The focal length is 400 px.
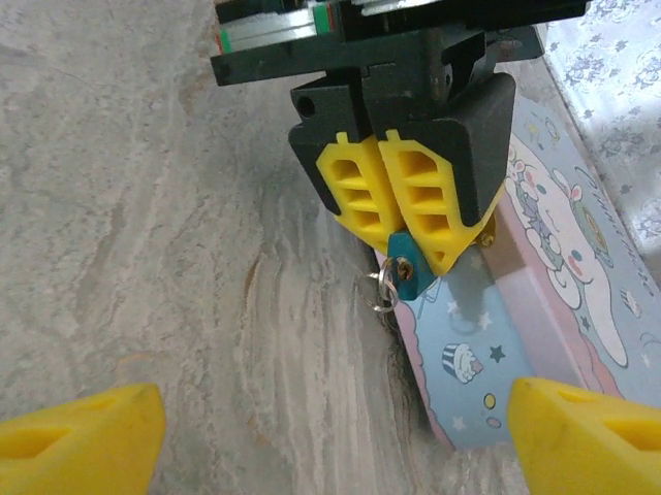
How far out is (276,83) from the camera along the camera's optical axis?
22.8cm

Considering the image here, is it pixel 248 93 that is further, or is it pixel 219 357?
pixel 248 93

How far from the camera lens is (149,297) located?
146 mm

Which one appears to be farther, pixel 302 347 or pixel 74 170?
pixel 302 347

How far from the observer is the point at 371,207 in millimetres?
127

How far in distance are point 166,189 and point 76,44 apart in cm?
7.1

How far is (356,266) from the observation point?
212 millimetres

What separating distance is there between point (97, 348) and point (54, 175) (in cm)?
6.3

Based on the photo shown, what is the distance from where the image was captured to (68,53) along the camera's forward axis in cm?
16.2

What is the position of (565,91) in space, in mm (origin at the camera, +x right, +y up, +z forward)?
(313, 210, 538)

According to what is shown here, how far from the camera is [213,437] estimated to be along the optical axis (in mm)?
141

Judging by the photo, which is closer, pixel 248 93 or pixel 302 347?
pixel 302 347

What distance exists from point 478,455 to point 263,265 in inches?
6.00

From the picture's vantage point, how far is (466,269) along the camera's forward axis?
0.520 ft

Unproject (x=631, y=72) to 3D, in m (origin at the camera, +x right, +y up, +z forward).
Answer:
(0.362, 0.212, 0.484)

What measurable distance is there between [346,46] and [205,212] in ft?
0.341

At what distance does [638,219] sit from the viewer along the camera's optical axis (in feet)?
1.581

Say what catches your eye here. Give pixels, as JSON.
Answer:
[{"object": "tin", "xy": [548, 268]}, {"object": "key", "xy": [384, 285]}]
